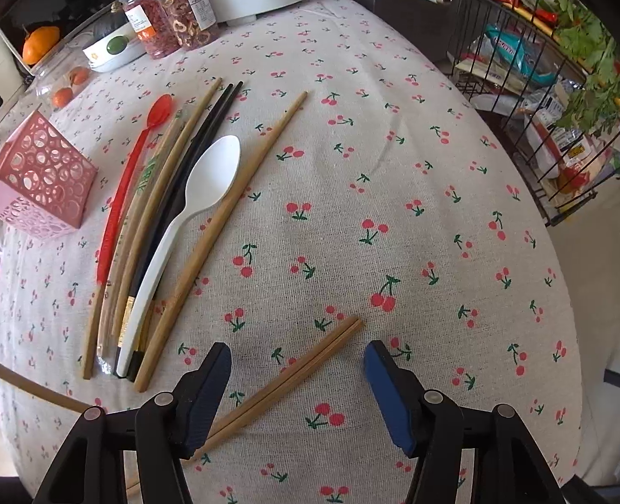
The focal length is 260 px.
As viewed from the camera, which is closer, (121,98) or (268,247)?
(268,247)

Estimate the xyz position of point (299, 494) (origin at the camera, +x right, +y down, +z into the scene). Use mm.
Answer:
(-4, 117, 88)

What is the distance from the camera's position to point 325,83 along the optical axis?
191mm

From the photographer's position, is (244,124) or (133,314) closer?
(133,314)

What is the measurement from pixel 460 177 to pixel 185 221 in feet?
0.56

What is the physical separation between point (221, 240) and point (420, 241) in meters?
0.11

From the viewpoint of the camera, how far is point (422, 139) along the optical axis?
162 mm

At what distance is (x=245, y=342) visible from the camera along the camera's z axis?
0.12 metres

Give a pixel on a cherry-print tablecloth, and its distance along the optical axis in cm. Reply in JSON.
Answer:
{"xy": [383, 183], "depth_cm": 15.1}

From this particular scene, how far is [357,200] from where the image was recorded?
5.81 inches

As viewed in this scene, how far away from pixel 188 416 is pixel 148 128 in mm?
239

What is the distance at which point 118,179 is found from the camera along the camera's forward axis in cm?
17.5

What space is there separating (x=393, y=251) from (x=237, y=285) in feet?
0.28

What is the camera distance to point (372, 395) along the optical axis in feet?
0.35

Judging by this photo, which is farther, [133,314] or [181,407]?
[133,314]

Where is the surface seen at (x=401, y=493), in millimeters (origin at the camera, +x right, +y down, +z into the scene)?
(48, 117, 84)

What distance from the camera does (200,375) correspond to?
82 millimetres

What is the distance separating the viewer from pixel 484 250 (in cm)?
12.9
